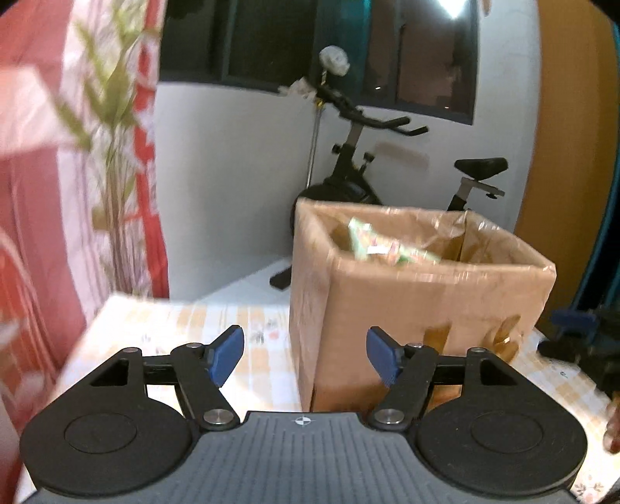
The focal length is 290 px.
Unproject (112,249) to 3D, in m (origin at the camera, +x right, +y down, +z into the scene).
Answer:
(-0.399, -0.032, 0.514)

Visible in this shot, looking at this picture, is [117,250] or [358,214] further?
[117,250]

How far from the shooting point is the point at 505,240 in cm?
33.1

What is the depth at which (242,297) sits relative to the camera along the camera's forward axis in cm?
140.2

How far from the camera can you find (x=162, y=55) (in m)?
0.866

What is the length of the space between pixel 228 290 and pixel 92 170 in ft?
3.554

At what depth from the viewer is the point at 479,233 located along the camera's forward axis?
1.233 ft

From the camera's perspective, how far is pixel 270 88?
132.1 centimetres

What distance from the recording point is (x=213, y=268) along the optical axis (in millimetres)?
1339

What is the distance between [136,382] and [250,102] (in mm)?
1369

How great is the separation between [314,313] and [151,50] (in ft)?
2.344

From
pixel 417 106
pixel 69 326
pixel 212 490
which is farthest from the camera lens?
pixel 417 106

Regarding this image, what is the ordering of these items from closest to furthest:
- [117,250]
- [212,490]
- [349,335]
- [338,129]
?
1. [212,490]
2. [349,335]
3. [117,250]
4. [338,129]

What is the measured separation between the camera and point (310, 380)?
0.261 m

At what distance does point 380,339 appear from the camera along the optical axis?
0.119 meters

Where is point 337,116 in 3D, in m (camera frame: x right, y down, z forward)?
(0.210, -0.873, 1.552)

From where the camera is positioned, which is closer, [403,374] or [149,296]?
[403,374]

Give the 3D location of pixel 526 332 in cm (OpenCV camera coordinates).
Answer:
(28.1, 8.6, 27.4)

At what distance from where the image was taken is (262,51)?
1238mm

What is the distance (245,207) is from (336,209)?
1.069m

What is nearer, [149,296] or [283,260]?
[149,296]

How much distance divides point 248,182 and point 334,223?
1.060 meters

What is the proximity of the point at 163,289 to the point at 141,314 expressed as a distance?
0.340 m
